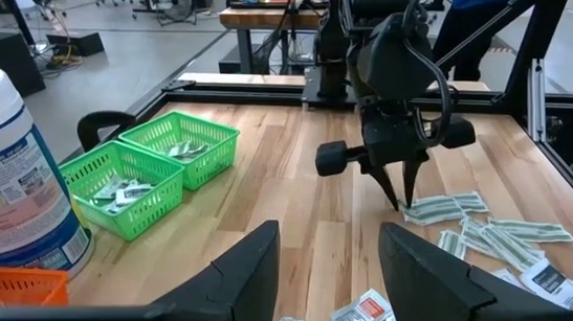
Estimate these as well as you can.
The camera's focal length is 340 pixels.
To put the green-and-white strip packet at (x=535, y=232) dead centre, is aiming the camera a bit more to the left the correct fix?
no
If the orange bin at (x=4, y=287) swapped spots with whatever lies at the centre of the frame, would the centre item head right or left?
left
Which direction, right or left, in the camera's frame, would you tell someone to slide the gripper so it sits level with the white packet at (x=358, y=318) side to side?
right
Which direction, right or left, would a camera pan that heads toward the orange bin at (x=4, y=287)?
left
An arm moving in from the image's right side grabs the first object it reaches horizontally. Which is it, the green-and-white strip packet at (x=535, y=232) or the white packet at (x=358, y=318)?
the green-and-white strip packet
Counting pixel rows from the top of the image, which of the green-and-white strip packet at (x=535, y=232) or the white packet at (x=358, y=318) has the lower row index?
the green-and-white strip packet
